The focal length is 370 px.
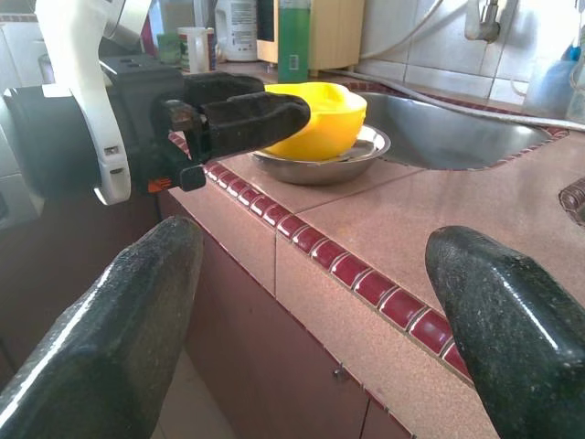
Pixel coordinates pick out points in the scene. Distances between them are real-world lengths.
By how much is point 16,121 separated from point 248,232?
0.184 m

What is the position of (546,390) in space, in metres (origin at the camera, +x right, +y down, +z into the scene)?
(0.040, 0.028, 0.057)

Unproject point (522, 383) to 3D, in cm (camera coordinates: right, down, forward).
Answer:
(3.9, 2.9, 6.2)

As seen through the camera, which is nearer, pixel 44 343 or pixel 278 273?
pixel 44 343

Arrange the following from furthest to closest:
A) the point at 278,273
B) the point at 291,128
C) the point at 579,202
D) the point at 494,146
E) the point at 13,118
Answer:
the point at 494,146 → the point at 579,202 → the point at 278,273 → the point at 291,128 → the point at 13,118

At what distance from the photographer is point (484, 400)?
74 mm

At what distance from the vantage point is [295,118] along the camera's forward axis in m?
0.224

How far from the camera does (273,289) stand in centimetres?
29.4

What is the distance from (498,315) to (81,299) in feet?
0.244

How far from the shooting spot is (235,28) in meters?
0.927

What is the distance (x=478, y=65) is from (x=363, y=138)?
449 mm

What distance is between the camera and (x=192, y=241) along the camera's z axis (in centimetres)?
8.9

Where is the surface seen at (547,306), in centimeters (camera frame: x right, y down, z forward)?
(4.2, 1.6, 6.0)

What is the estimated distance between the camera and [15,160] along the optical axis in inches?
5.41

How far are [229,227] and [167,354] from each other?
0.260 m

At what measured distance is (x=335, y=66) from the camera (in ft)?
2.584

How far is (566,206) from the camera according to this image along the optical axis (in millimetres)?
295

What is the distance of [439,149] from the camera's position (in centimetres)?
66.5

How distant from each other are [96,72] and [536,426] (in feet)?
0.546

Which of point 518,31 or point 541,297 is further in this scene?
point 518,31

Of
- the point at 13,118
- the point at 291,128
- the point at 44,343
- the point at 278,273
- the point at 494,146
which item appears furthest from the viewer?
the point at 494,146

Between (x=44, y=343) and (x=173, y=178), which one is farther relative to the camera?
(x=173, y=178)

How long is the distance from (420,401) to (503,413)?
131 millimetres
